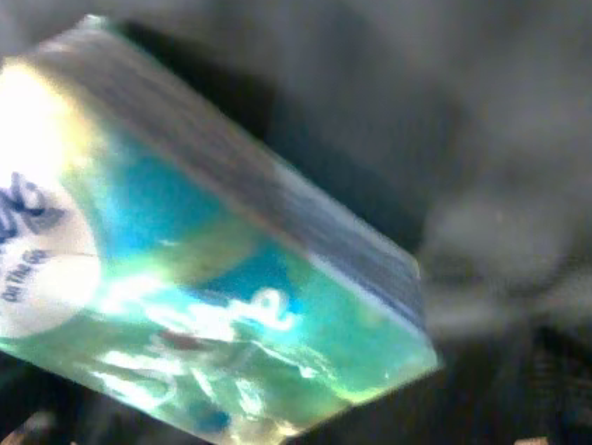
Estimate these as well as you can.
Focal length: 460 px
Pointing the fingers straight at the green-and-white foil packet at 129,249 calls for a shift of 0.024 m to the left and 0.038 m up.
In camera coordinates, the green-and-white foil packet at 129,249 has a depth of 0.062 m.
